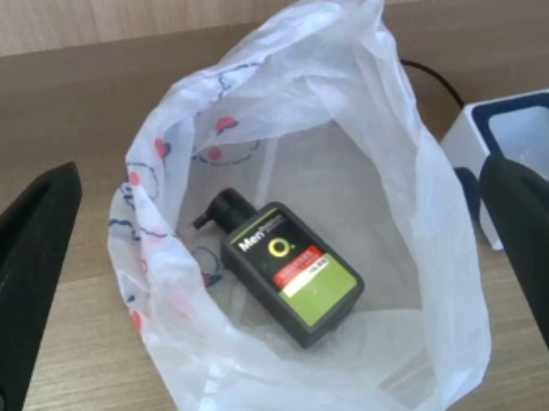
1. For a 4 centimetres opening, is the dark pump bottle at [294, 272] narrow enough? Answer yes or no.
No.
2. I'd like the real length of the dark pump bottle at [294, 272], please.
12.8 centimetres or so.
